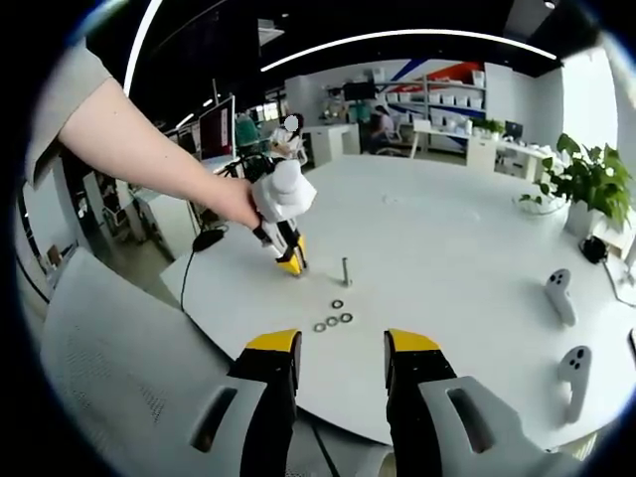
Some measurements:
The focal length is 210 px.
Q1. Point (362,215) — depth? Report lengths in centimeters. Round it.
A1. Maybe 57 cm.

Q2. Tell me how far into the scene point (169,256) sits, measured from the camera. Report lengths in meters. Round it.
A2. Approximately 1.83 m.

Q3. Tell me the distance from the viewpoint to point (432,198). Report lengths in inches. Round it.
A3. Approximately 24 in.

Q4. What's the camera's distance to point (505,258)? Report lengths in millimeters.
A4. Around 347 mm.

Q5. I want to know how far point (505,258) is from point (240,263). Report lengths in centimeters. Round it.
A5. I'd say 60 cm.

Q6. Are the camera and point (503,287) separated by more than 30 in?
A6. No

